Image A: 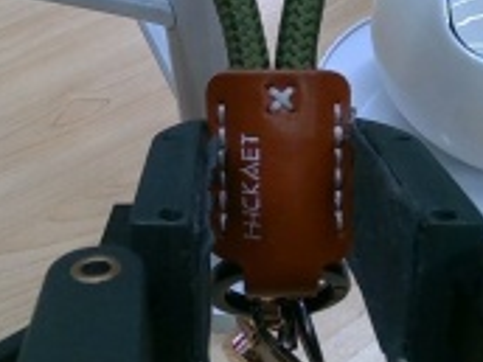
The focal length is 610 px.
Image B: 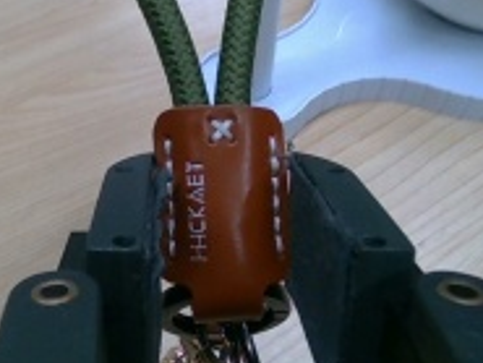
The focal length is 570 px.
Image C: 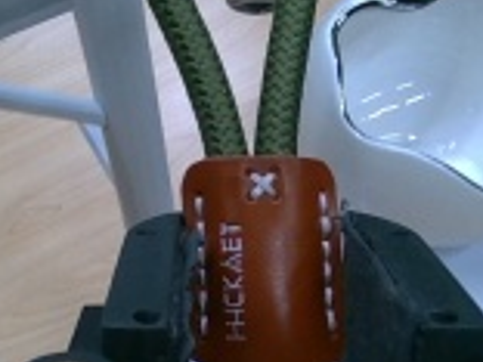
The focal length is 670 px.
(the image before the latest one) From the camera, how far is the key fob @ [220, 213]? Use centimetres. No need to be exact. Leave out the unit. 10
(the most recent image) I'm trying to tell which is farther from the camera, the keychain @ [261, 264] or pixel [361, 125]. pixel [361, 125]
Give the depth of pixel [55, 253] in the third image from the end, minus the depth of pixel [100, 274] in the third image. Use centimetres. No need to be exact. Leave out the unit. -8
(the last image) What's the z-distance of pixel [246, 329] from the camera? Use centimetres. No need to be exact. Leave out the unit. 9
